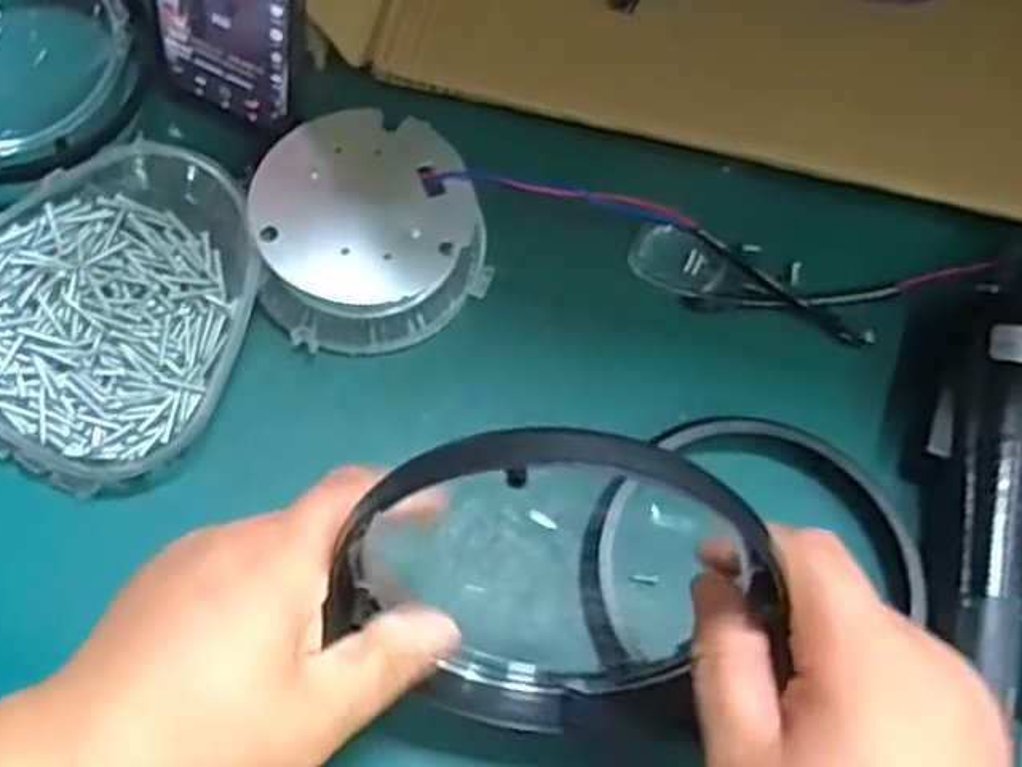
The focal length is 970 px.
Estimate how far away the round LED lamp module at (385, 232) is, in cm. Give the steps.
Edge pixels: (370, 107), (370, 354)
Actual span ≈ 11.4 cm
Apparent span = 354 - 107 = 247 px
Distance from the camera = focal length · actual span / apparent span = 970 · 11.4 / 247 = 44.8 cm
